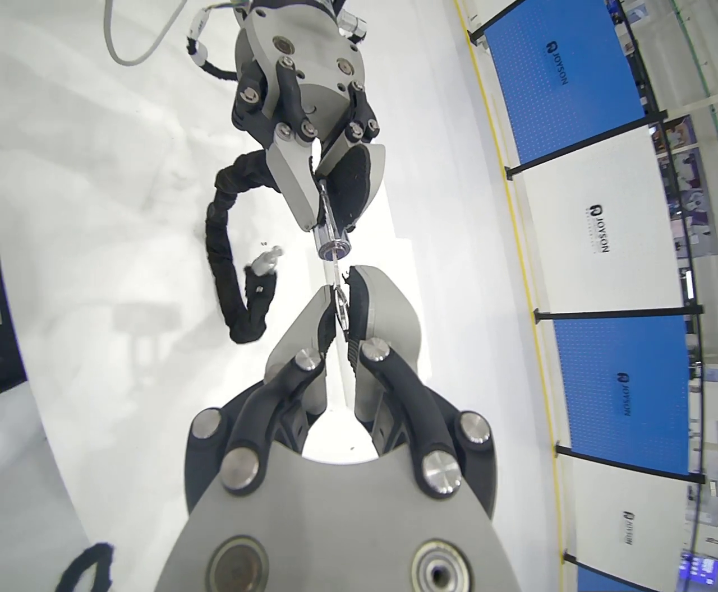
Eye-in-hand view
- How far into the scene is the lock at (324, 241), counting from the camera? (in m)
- 0.146m
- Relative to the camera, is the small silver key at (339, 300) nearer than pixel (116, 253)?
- Yep
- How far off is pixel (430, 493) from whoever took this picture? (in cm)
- 5.4cm
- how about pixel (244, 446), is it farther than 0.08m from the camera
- Nope
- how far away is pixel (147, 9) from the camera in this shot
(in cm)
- 34.4cm
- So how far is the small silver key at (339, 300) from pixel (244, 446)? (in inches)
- 2.7in
